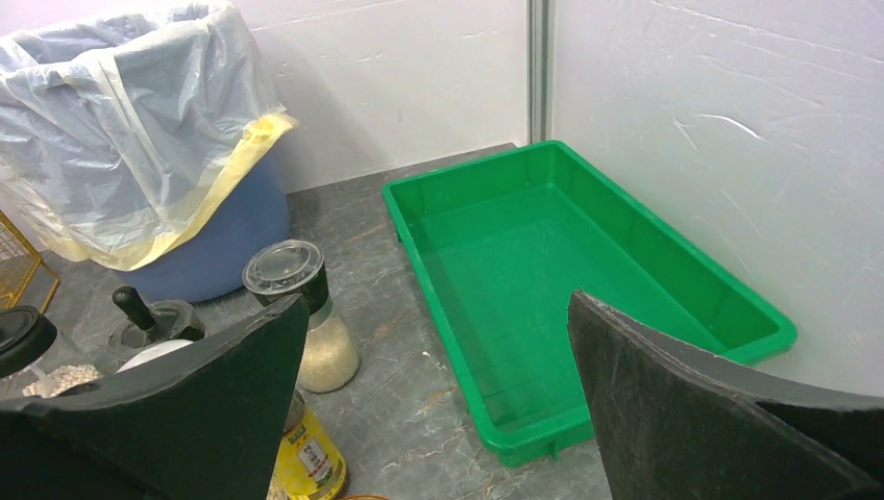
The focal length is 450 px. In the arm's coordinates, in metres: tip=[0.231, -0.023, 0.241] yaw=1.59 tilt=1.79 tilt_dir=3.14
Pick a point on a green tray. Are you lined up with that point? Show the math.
Green tray: at (542, 260)
Where the gripper would land if it went straight down: below the picture
Offset right in the picture ≈ 0.086 m
Offset up in the picture ≈ 0.283 m
Picture right, in the arm's axes = (cos(yaw), sin(yaw)) = (cos(1.59), sin(1.59)) = (-0.019, 1.000)
Picture up, in the arm's axes = (-sin(yaw), cos(yaw)) = (-1.000, -0.019)
Move = offset right * picture right + offset up * picture up = 0.086 * (-0.019, 1.000) + 0.283 * (-1.000, -0.019) = (-0.285, 0.081) m
Goal = tip + move = (0.231, -0.023) + (-0.285, 0.081) = (-0.054, 0.058) m
Length of the move = sqrt((-0.285)^2 + 0.081^2) = 0.296 m
Lined up (within 0.02 m)? 0.296 >= 0.02, so no
